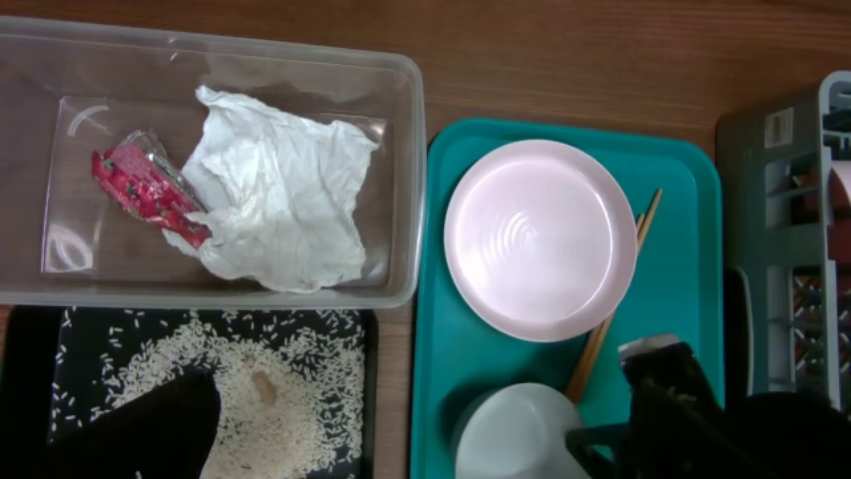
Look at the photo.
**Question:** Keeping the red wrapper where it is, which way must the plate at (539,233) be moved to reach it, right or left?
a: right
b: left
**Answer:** b

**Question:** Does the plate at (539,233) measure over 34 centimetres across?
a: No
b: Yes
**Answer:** a

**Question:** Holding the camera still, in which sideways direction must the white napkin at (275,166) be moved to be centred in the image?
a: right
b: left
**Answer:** a

